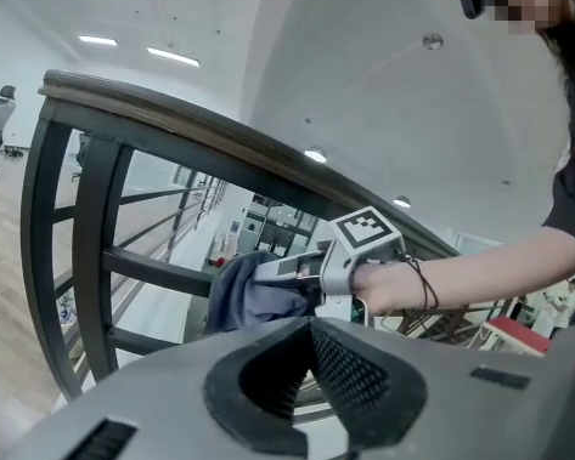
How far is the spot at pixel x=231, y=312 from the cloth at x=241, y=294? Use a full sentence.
The distance of the spot at pixel x=231, y=312 from the cloth at x=241, y=294 is about 28 millimeters.
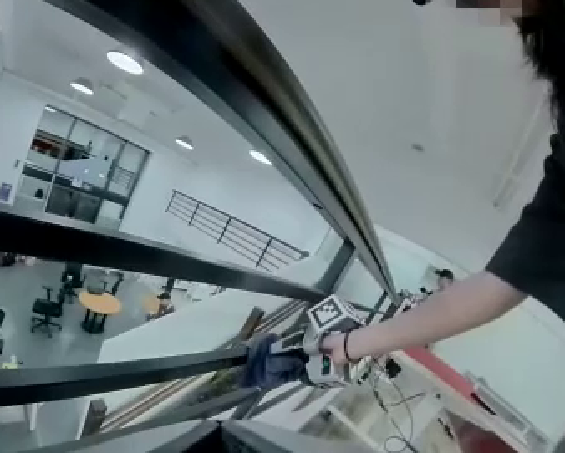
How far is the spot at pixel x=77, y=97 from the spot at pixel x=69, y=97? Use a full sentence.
The distance of the spot at pixel x=77, y=97 from the spot at pixel x=69, y=97 is about 232 millimeters.
